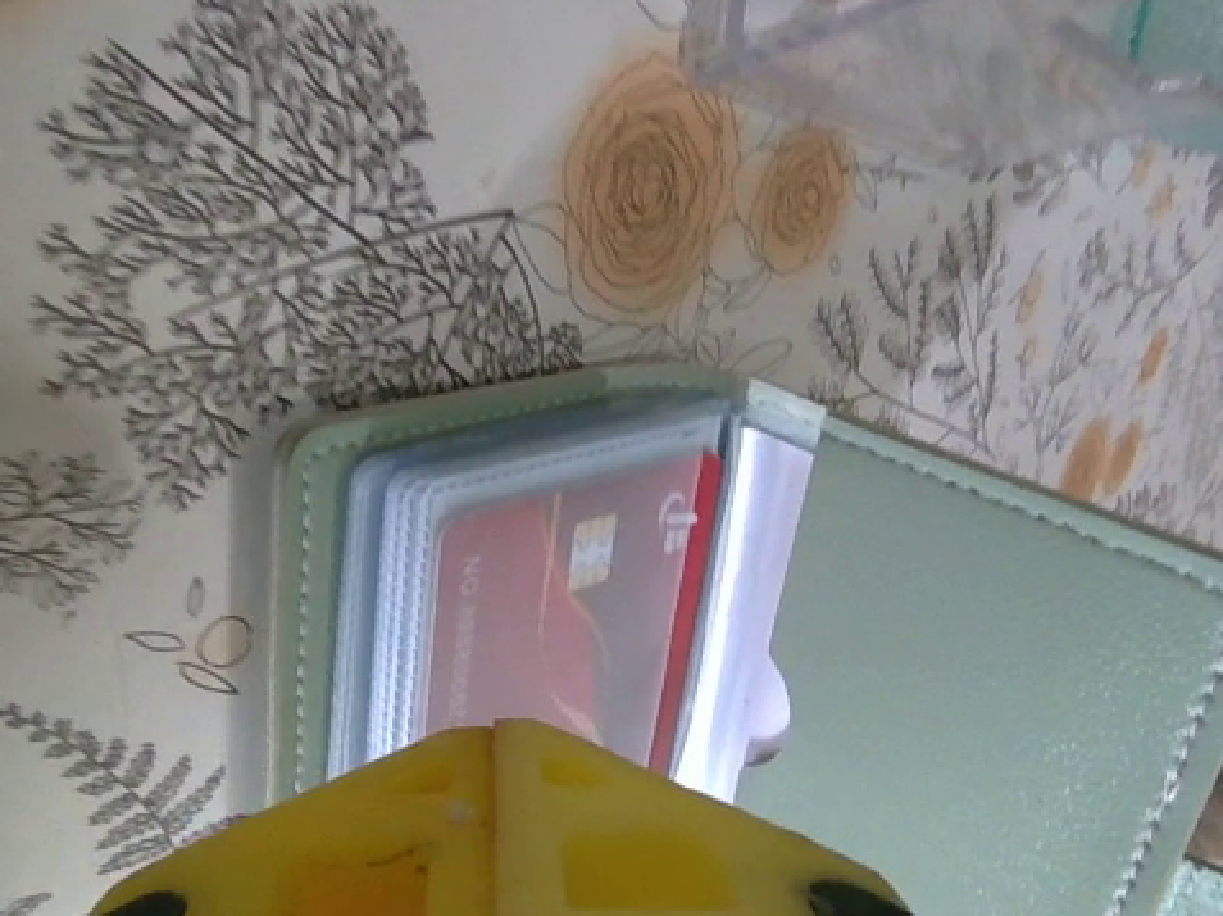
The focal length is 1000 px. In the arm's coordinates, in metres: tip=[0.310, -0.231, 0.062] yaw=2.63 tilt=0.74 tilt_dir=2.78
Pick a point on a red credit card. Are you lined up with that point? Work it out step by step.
Red credit card: at (567, 588)
Where the gripper would land if lowered vertically: (247, 590)
Offset right in the image ≈ 0.039 m
Offset up in the image ≈ -0.008 m
Image right, in the arm's axes = (cos(yaw), sin(yaw)) = (cos(2.63), sin(2.63)) = (-0.872, 0.490)
Image up, in the arm's axes = (-sin(yaw), cos(yaw)) = (-0.490, -0.872)
Move = offset right × image right + offset up × image up = 0.039 × (-0.872, 0.490) + (-0.008) × (-0.490, -0.872) = (-0.030, 0.026) m
New position = tip + move = (0.310, -0.231) + (-0.030, 0.026) = (0.280, -0.205) m
Length of the move = √((-0.030)² + 0.026²) = 0.040 m
Lined up (within 0.02 m)? 0.040 ≥ 0.02, so no
